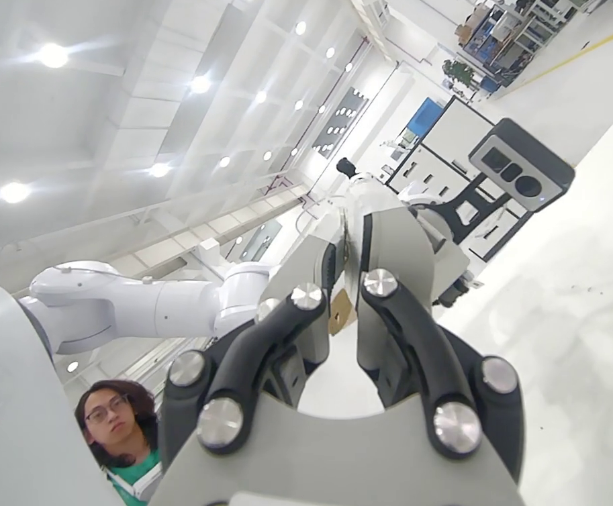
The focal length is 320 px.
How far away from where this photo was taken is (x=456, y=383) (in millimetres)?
65

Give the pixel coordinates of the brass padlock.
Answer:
(338,316)

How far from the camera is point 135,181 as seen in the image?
4.277 m

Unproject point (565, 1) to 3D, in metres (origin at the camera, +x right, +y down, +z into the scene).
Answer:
(3.963, -3.784, 3.884)

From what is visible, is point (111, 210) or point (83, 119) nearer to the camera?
point (83, 119)

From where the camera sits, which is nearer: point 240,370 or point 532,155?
point 240,370

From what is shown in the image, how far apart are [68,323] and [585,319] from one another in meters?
0.685

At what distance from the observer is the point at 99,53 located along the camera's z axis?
9.144ft

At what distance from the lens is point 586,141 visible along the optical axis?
6.462 feet

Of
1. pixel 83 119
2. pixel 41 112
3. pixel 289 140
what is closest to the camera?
pixel 41 112

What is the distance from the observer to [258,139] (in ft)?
18.639

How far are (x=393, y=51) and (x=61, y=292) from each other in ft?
21.609

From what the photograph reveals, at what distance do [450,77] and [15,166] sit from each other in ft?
21.485

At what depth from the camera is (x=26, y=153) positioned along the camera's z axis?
116.72 inches

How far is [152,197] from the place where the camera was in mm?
4758

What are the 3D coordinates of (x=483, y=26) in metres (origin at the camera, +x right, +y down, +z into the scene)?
(3.079, -3.904, 4.743)

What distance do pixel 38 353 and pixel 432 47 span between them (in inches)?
266.65

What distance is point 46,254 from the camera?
153.32 inches
